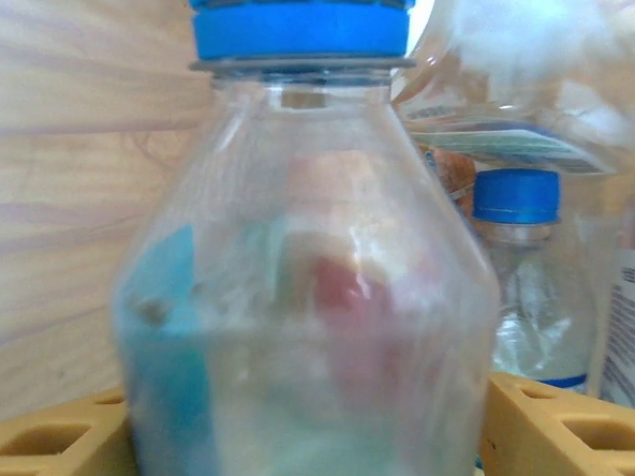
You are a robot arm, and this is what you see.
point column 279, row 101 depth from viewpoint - 69 mm
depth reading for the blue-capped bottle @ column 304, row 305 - 59 mm
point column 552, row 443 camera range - 63 mm
